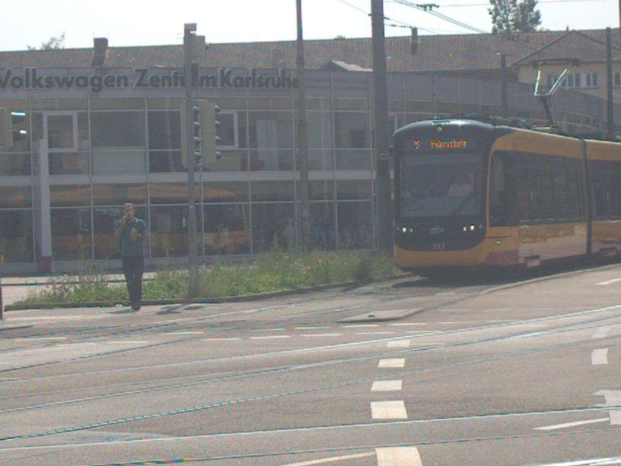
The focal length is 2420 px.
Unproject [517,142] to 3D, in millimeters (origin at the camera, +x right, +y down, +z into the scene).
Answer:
(4334, -1881, 50716)

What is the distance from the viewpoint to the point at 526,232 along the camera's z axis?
167ft

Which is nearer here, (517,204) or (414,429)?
(414,429)

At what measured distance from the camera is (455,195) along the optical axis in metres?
50.8

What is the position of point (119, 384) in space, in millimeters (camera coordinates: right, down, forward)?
(-1743, 1370, 21981)

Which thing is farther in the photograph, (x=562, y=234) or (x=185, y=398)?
(x=562, y=234)

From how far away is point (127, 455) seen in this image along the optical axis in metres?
15.0

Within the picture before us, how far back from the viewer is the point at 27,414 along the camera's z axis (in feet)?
60.9

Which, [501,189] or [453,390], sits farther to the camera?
[501,189]

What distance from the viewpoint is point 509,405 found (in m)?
17.9

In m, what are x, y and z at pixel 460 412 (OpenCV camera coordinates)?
(1.07, 1.27, 17.37)

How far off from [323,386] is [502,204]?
2991 centimetres

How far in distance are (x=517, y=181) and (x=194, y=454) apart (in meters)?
36.8

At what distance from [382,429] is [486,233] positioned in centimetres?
3380

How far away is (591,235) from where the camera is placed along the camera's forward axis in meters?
58.6

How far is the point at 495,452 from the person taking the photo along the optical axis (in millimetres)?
14511

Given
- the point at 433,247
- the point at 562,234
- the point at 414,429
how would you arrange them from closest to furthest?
the point at 414,429, the point at 433,247, the point at 562,234

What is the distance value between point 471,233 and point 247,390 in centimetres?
2989

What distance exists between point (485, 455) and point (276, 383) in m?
7.06

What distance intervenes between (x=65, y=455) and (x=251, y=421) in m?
2.47

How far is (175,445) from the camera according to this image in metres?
15.7

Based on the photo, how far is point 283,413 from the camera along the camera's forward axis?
58.7ft

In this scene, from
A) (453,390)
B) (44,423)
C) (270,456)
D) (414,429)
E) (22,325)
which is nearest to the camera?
(270,456)
